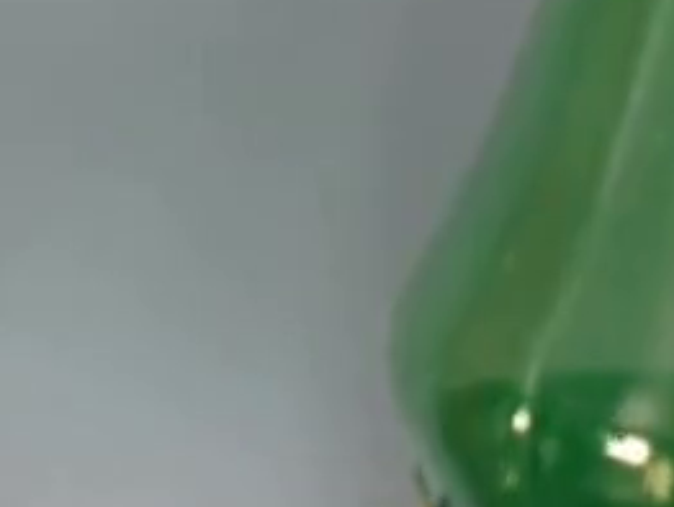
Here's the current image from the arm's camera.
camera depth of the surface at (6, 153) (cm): 24.6
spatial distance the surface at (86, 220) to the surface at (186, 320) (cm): 2.3
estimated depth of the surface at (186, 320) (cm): 24.8
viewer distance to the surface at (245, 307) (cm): 24.8
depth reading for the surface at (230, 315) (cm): 24.8
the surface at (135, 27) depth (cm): 24.7
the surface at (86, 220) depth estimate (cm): 24.6
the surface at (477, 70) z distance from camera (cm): 25.0
